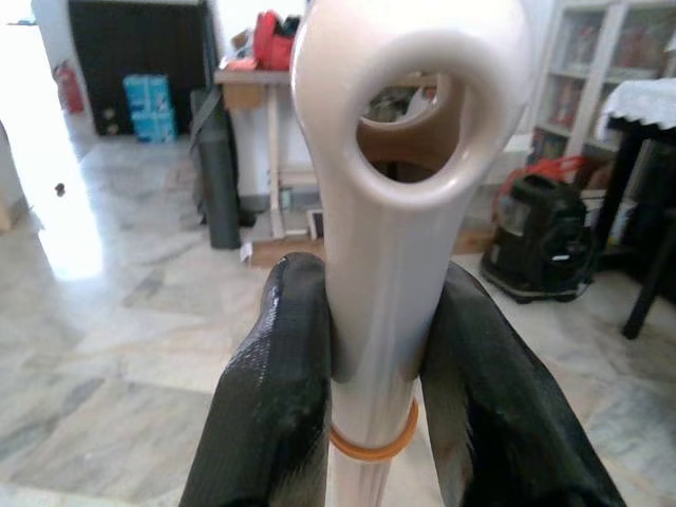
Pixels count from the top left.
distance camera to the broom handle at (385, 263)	2.6 inches
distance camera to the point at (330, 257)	2.8 inches
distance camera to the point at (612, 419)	42.1 inches
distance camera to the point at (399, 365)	3.2 inches
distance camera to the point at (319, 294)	3.1 inches
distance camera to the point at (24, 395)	42.1 inches
